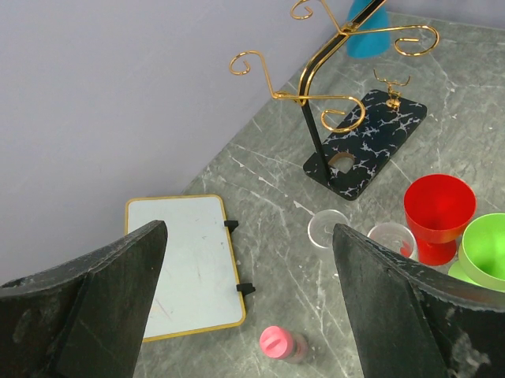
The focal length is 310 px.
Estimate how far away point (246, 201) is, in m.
0.722
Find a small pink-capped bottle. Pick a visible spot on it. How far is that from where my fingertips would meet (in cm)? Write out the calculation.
Where the fingertips would meet: at (254, 230), depth ≈ 14.9 cm
Small pink-capped bottle: at (285, 346), depth ≈ 42.5 cm
Forward = object depth - fingertip depth = 42.5 - 14.9 = 27.6 cm
Right of the fingertips ≈ 4.5 cm
Down from the fingertips ≈ 19.6 cm
Straight-line distance = sqrt(forward^2 + right^2 + down^2) = sqrt(27.6^2 + 4.5^2 + 19.6^2) = 34.1 cm
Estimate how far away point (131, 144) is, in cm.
66.1
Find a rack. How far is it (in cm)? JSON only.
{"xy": [349, 29], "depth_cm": 45.3}
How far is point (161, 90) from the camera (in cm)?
64.4
